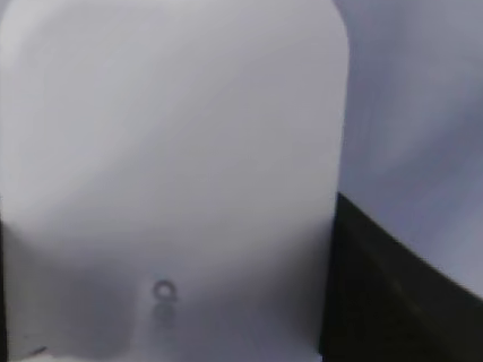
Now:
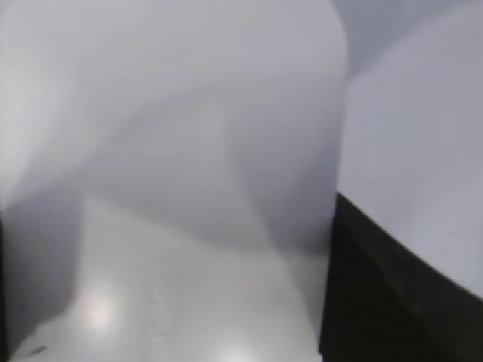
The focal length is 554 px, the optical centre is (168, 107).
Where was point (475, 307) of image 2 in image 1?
on the gripper
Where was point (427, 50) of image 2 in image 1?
out of view
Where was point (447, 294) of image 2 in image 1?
on the gripper
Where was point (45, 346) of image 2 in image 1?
moved
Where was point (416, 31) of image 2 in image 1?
out of view
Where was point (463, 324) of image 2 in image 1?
on the gripper
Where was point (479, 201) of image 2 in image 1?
out of view
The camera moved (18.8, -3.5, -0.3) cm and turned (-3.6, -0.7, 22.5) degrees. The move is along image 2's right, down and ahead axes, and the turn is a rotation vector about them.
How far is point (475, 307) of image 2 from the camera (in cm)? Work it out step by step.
Match in image 1: it moves with the camera, so can't triangulate
Depth ≈ 7.6 cm
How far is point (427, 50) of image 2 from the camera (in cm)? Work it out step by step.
Match in image 1: out of view, so can't triangulate
Depth ≈ 16.0 cm
